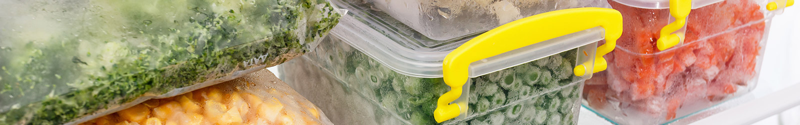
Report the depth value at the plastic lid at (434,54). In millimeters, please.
Estimated at 442 mm.
